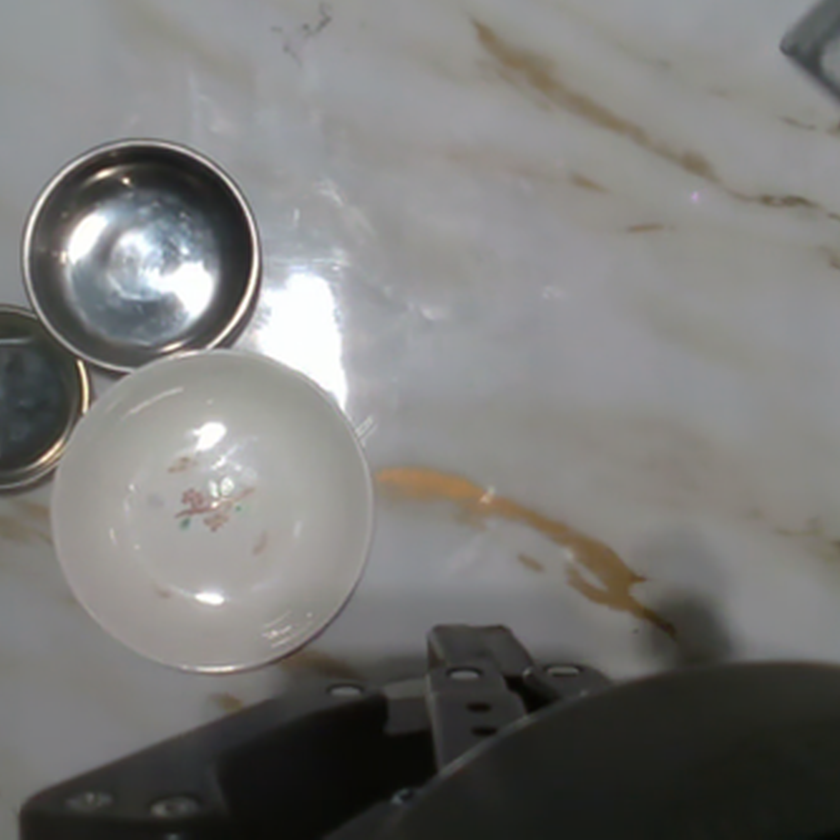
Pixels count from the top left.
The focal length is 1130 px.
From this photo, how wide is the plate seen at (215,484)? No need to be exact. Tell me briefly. The real width of the plate seen at (215,484) is roughly 10 centimeters.
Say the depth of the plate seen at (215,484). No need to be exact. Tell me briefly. Looking through the camera, the plate seen at (215,484) is about 37 centimeters away.
